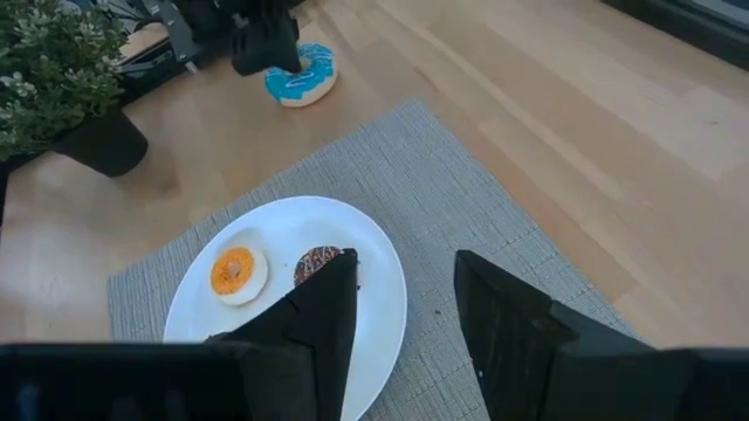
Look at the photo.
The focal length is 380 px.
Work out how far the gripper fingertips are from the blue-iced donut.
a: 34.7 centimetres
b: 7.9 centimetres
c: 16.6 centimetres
a

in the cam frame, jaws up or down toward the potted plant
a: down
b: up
b

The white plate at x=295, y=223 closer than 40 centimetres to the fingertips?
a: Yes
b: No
a

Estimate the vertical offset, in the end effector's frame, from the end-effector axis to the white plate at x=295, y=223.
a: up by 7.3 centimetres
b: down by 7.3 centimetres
b

